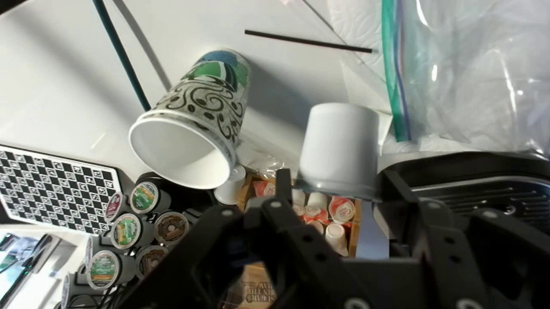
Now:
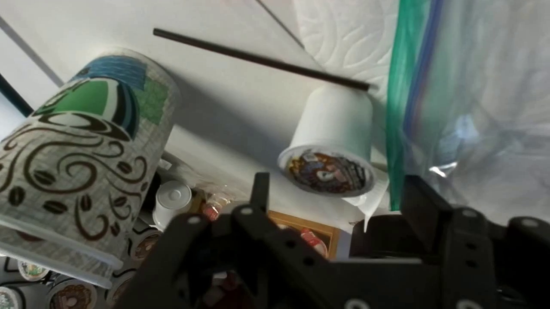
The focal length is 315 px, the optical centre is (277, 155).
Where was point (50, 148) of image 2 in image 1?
[200, 89]
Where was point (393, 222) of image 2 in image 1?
[400, 163]
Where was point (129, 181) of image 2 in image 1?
[237, 114]
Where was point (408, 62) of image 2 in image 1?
[391, 28]
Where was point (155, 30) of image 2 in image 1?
[246, 30]
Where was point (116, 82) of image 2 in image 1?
[222, 62]
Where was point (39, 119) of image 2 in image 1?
[188, 79]
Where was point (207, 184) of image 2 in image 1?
[258, 158]
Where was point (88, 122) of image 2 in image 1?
[214, 80]
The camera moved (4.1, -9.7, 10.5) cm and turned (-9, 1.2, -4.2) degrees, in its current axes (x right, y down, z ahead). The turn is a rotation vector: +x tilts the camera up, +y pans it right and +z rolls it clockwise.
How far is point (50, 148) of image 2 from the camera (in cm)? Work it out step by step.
In image 1: (200, 89)
Lens distortion: small
Without the rotation = (200, 89) rotated by (9, -1.2, 4.2) degrees = (196, 29)
Disparity in x = 196 - 50 = 146 px
Pixels from centre = 196 - 277 = -81 px
Depth = (focal length * move right - pixels from centre * move ahead) / disparity = (315 * 4.1 - (-81) * 10.5) / 146 = (1291.5 - (-850.5)) / 146 = 2142 / 146 = 14.7 cm
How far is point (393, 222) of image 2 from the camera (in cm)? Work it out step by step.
In image 1: (400, 163)
Lens distortion: small
Without the rotation = (400, 163) rotated by (9, -1.2, 4.2) degrees = (394, 122)
Disparity in y = 122 - 222 = -100 px
Pixels from centre = 122 - 155 = -33 px
Depth = (focal length * move down - pixels from centre * move ahead) / disparity = (315 * (-9.7) - (-33) * 10.5) / (-100) = (-3055.5 - (-346.5)) / (-100) = -2709 / (-100) = 27.1 cm
